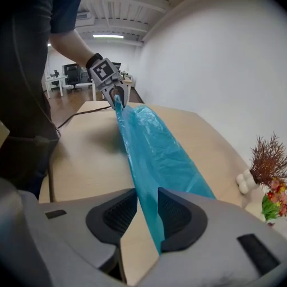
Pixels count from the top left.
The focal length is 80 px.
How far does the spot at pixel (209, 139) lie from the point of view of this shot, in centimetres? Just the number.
44.1
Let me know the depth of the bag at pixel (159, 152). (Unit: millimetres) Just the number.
261
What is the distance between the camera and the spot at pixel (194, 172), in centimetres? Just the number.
23.3
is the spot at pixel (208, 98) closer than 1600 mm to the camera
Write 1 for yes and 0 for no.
1
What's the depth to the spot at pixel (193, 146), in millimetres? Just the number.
356
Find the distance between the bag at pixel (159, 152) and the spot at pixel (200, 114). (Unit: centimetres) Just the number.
82.0
